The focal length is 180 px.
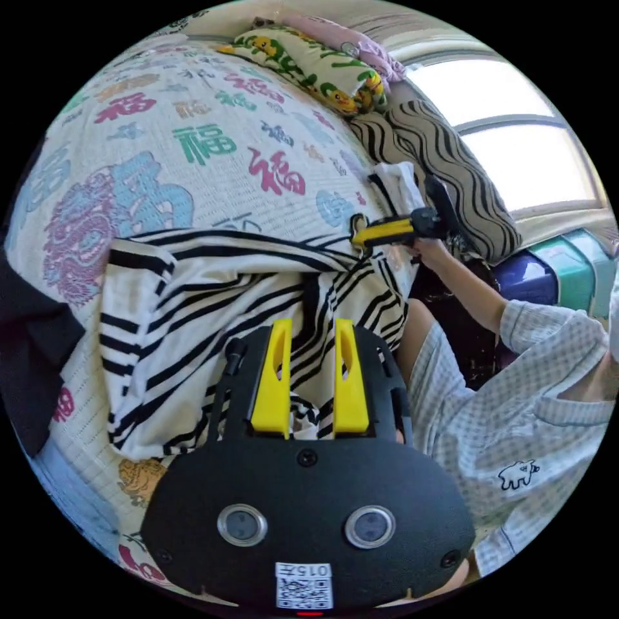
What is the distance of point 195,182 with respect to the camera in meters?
0.169

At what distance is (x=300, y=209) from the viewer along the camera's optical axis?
289 mm

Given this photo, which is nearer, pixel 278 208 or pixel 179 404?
pixel 179 404

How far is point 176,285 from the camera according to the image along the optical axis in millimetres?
153

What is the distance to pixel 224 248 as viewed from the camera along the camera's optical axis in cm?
18.9

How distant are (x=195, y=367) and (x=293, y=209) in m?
0.277

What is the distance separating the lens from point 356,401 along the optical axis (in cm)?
6.9

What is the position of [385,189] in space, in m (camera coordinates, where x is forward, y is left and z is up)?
(0.566, -0.287, 0.493)

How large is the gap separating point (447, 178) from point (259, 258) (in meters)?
1.131

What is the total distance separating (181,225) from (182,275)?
6.2cm

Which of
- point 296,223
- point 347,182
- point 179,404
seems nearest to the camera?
point 179,404

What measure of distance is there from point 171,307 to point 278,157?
334 millimetres

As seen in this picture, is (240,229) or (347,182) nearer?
(240,229)

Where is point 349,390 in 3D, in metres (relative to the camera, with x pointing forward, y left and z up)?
(0.074, -0.016, -0.032)

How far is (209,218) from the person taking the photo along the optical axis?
0.183 meters

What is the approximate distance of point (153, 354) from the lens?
13.3 centimetres

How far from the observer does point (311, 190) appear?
31.8 centimetres

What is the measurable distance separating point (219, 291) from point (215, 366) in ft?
0.269

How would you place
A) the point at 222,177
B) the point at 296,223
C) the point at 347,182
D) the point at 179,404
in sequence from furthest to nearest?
the point at 347,182 > the point at 296,223 > the point at 222,177 > the point at 179,404

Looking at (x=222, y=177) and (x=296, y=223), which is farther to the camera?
(x=296, y=223)

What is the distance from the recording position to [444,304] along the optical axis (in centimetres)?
76.2

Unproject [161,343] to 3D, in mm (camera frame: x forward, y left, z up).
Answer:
(140, 150, -27)

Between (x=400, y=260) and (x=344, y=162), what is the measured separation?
0.398 metres
